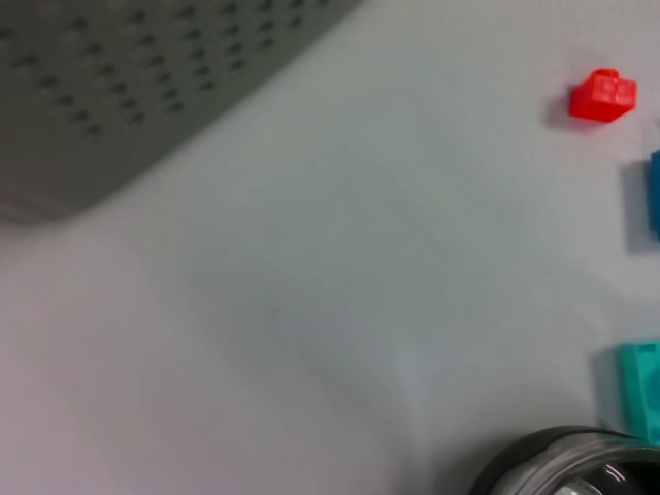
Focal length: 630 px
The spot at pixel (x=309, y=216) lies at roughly 21.0 cm from the camera.
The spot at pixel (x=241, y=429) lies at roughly 20.0 cm from the camera.
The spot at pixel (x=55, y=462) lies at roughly 19.5 cm from the camera.
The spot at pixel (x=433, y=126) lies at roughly 21.7 cm from the camera.
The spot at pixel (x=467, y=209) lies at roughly 21.5 cm from the camera.
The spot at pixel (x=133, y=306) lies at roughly 20.2 cm from the camera.
